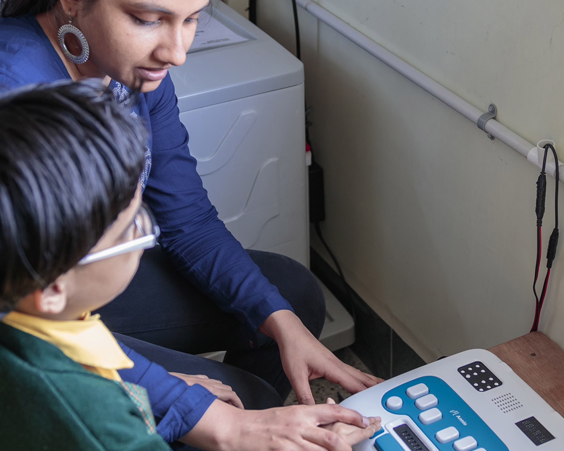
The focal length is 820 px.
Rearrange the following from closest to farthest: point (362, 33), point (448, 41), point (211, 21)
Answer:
1. point (448, 41)
2. point (362, 33)
3. point (211, 21)

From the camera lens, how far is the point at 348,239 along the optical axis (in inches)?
73.8

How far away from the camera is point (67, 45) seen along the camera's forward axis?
1070mm

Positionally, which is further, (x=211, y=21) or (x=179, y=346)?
(x=211, y=21)

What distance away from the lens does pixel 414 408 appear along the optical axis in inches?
40.4

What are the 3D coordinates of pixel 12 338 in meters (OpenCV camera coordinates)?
(-0.23, 0.10, 0.70)

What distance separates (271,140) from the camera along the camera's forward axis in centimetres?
163

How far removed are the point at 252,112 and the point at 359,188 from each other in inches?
12.1

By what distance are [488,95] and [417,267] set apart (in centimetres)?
47

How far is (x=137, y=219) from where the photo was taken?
2.41 feet

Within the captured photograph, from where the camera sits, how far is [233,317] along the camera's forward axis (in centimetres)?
132

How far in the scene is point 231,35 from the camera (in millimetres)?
1732

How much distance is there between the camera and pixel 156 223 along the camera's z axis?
51.8 inches

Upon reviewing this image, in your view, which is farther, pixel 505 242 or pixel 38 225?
pixel 505 242

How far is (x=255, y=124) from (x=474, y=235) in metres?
0.49

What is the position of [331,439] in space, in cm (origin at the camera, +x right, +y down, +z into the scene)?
(6, 24, 93)

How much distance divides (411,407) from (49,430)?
1.60 feet

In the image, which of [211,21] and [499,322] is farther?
[211,21]

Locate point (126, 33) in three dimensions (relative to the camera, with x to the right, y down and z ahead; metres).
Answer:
(-0.19, -0.23, 0.99)

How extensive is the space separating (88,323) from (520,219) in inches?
28.8

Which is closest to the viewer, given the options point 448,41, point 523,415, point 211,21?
point 523,415

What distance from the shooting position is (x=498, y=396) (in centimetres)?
104

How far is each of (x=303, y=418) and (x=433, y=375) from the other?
0.71 feet
